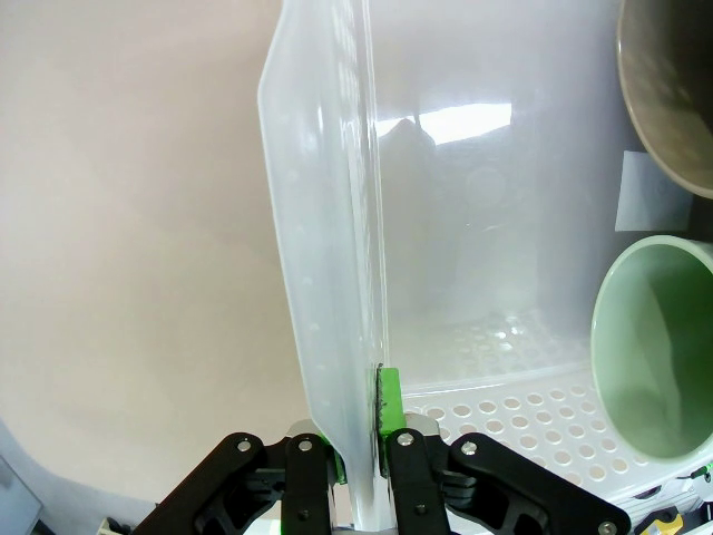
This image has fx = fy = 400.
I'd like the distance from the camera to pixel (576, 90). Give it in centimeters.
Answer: Estimated at 16.9 centimetres.
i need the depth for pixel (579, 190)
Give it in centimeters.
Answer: About 19.1 centimetres.
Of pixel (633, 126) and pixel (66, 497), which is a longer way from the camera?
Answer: I think pixel (66, 497).
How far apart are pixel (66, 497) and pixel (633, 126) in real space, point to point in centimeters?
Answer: Somewhere around 66.2 centimetres.
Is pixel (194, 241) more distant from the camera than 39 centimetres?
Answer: Nope.
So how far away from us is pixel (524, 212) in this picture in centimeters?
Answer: Pixel (524, 212) sits about 19.6 centimetres away.
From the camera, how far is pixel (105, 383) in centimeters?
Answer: Estimated at 23.8 centimetres.
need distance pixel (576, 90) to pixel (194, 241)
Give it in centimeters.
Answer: Roughly 20.4 centimetres in a straight line.
